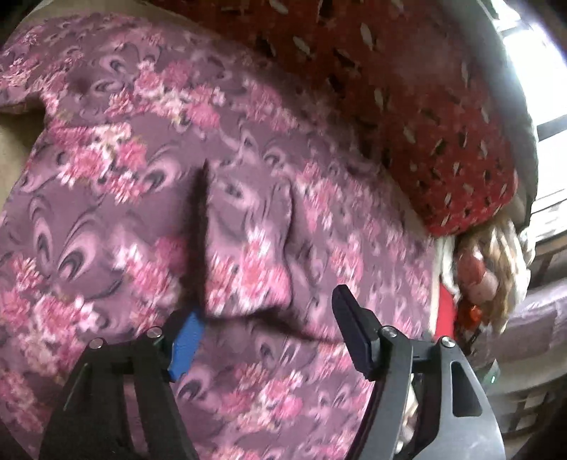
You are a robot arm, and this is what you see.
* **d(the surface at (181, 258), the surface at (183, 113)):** 9.7 cm
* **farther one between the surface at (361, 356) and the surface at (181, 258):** the surface at (181, 258)
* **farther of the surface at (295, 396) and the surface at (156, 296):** the surface at (295, 396)
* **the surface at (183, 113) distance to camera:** 12.1 cm
